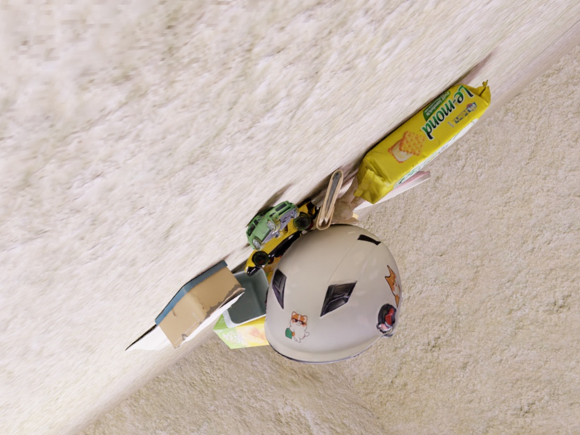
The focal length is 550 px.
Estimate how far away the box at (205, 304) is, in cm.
85.2
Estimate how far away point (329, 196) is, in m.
0.840
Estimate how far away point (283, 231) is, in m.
0.846
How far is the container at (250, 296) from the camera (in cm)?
105.4
